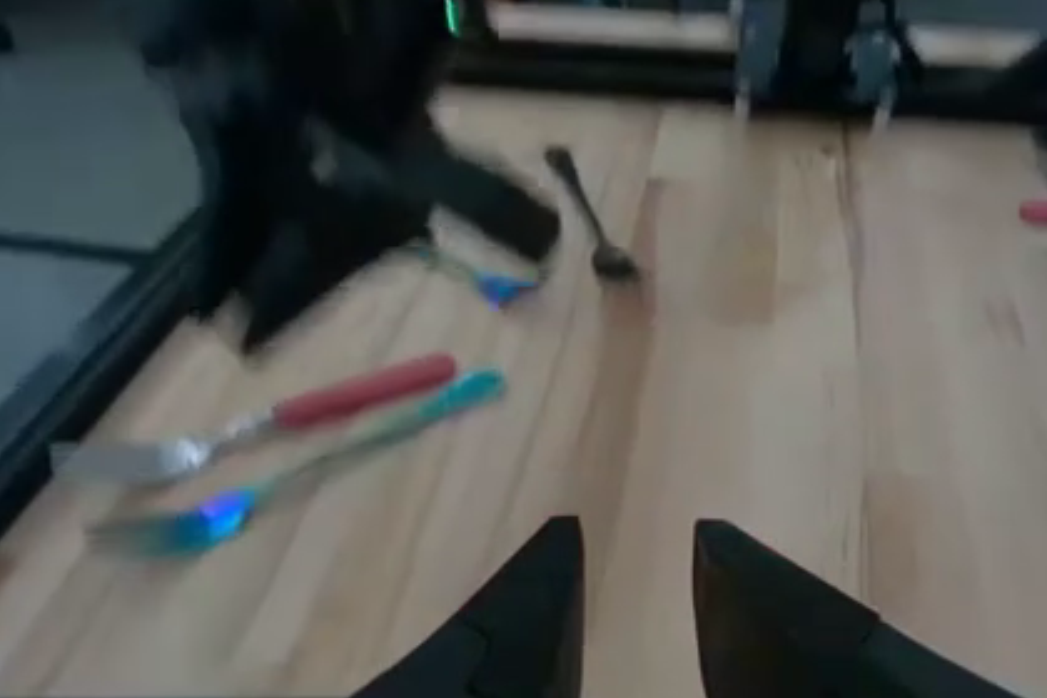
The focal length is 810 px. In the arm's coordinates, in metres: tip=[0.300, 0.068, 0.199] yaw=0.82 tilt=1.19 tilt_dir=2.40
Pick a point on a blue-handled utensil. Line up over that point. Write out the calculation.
Blue-handled utensil: pixel (183, 532)
Going straight down, the gripper lands: below the image
Offset right in the image: about -0.198 m
Offset up in the image: about 0.170 m
Image right, in the arm's axes = (cos(yaw), sin(yaw)) = (cos(0.82), sin(0.82)) = (0.682, 0.731)
Image up, in the arm's axes = (-sin(yaw), cos(yaw)) = (-0.731, 0.682)
Move = offset right * image right + offset up * image up = -0.198 * (0.682, 0.731) + 0.170 * (-0.731, 0.682) = (-0.259, -0.029) m
Goal = tip + move = (0.300, 0.068) + (-0.259, -0.029) = (0.041, 0.039) m
Distance to move = sqrt((-0.259)^2 + (-0.029)^2) = 0.261 m
Already lined up (within 0.02 m)? 0.261 >= 0.02, so no
